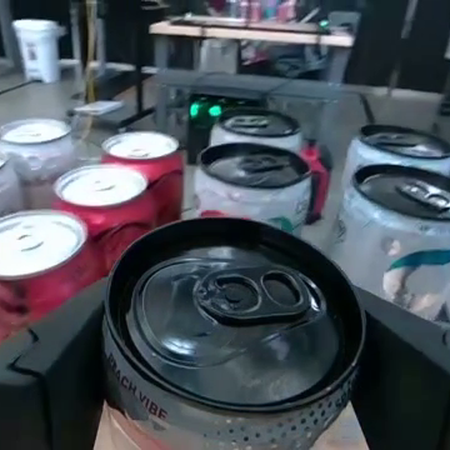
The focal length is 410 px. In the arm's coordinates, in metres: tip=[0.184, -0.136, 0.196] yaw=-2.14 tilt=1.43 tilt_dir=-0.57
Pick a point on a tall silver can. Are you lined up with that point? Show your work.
Tall silver can: at (230, 328)
Going straight down, the gripper lands at: (225, 295)
Offset right in the picture ≈ 0.000 m
Offset up in the picture ≈ -0.020 m
Picture right, in the arm's axes = (cos(yaw), sin(yaw)) = (cos(-2.14), sin(-2.14)) = (-0.539, -0.842)
Picture up, in the arm's axes = (-sin(yaw), cos(yaw)) = (0.842, -0.539)
Move = offset right × picture right + offset up × picture up = 0.000 × (-0.539, -0.842) + (-0.020) × (0.842, -0.539) = (-0.017, 0.011) m
Goal = tip + move = (0.184, -0.136) + (-0.017, 0.011) = (0.167, -0.125) m
Distance to move = √((-0.017)² + 0.011²) = 0.02025 m
Lined up (within 0.02 m)? 0.02025 ≥ 0.02, so no
